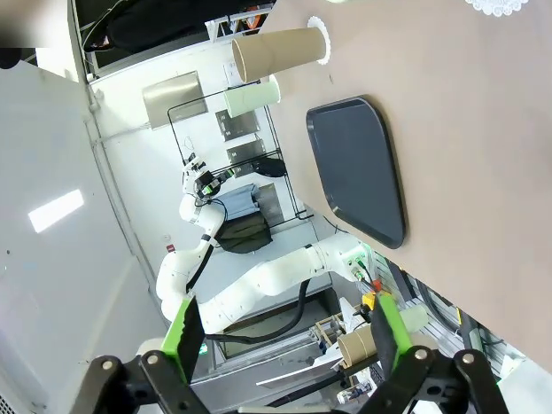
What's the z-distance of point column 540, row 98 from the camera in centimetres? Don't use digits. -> Nineteen centimetres
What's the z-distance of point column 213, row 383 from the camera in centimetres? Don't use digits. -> Three hundred fifty-five centimetres
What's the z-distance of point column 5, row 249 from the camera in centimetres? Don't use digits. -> One hundred sixty-two centimetres
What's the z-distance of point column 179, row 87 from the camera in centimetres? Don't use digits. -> Three hundred ninety-two centimetres
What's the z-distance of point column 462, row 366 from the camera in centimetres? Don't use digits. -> Eight centimetres
